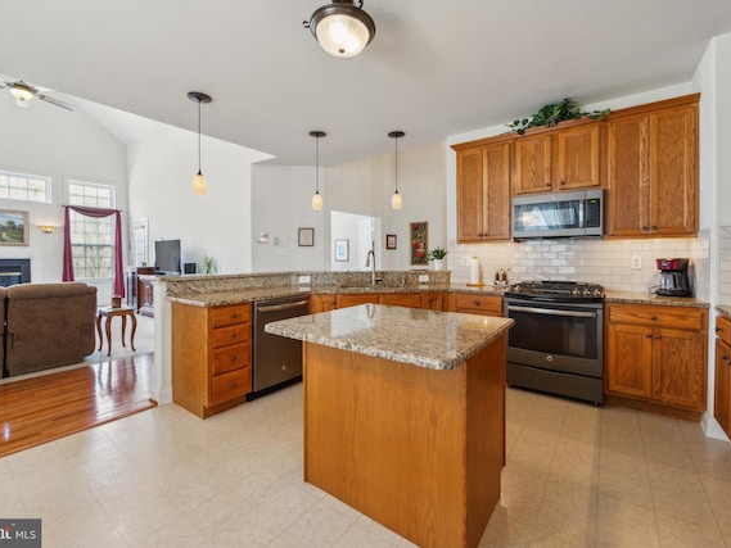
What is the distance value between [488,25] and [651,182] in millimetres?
1901

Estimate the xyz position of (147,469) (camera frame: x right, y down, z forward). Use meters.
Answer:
(-1.28, 1.15, 2.04)

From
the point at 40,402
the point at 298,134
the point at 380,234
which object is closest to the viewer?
the point at 40,402

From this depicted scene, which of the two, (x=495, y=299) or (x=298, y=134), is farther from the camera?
(x=298, y=134)

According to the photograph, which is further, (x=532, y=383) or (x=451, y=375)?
(x=532, y=383)

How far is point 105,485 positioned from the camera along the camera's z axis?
6.19 feet

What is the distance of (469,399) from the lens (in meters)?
1.37

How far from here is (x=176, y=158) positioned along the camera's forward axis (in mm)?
7598

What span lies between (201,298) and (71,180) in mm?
7792

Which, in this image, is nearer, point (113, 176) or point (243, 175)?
point (243, 175)

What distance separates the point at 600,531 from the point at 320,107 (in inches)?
137

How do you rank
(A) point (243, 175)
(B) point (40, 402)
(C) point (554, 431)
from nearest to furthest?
1. (C) point (554, 431)
2. (B) point (40, 402)
3. (A) point (243, 175)

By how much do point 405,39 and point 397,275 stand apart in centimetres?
257

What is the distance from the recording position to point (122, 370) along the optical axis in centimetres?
377

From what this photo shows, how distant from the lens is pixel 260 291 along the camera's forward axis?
3469 millimetres

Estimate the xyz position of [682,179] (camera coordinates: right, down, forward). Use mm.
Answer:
(2457, -736, 2709)

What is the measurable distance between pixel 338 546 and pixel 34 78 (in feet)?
12.5

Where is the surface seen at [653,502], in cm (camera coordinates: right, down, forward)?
(144, 115, 176)

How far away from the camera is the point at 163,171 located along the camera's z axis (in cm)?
782

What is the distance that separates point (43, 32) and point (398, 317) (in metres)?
2.77

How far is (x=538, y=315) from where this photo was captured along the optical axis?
301cm

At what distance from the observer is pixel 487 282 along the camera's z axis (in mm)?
3906

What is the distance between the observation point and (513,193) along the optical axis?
3.45m
